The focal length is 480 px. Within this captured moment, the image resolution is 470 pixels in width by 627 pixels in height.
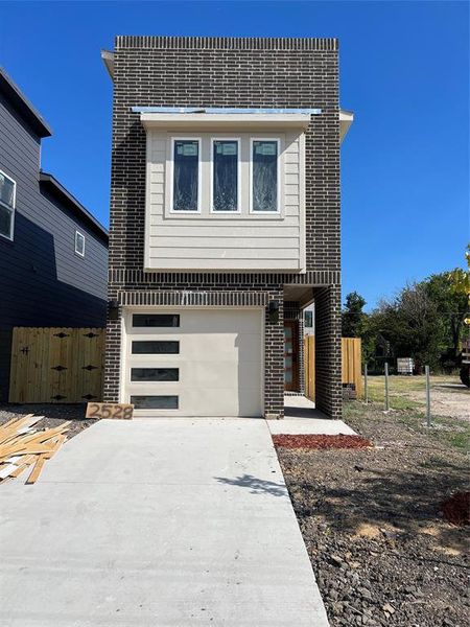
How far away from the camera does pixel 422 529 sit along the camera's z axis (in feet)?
13.6

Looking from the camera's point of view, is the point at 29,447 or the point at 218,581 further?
the point at 29,447

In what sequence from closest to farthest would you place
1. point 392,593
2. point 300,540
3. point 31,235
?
point 392,593 → point 300,540 → point 31,235

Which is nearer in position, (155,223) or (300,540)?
(300,540)

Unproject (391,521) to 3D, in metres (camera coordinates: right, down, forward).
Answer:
(1.39, 1.85, 4.29)

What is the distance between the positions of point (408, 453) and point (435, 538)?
120 inches

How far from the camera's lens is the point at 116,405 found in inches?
352

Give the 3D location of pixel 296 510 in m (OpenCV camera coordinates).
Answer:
(0.58, 1.87, 4.59)

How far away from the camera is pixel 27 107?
11781 mm

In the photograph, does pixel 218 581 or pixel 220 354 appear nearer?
pixel 218 581

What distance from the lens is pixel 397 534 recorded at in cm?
403

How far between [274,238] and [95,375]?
5464mm

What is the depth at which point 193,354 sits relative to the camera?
30.7 feet

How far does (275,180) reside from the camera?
9.34 metres

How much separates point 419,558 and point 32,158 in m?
12.9

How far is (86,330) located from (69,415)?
8.41ft

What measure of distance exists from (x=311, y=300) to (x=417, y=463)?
6.06 meters

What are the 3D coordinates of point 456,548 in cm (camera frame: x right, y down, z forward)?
(174, 184, 380)

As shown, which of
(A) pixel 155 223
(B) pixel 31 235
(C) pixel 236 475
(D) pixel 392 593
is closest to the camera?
(D) pixel 392 593

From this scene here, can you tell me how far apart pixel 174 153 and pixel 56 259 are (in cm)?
704

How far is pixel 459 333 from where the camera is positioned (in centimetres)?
3562

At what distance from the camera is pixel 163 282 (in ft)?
30.5

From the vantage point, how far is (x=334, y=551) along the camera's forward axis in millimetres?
3756
